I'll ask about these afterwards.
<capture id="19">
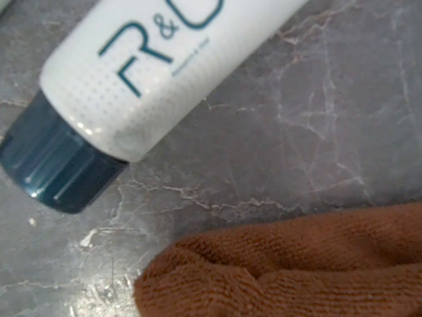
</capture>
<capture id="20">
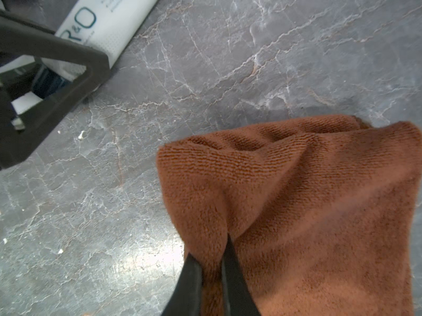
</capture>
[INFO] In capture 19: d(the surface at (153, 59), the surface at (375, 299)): 8.3 cm
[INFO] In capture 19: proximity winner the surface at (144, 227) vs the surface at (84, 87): the surface at (84, 87)
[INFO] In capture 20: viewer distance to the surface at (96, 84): 12.3 cm
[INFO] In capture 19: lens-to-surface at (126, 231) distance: 10.1 cm
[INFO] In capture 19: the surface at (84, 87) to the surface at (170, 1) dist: 2.5 cm
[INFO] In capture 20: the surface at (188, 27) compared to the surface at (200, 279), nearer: the surface at (200, 279)
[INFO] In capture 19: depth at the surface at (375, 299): 8.0 cm
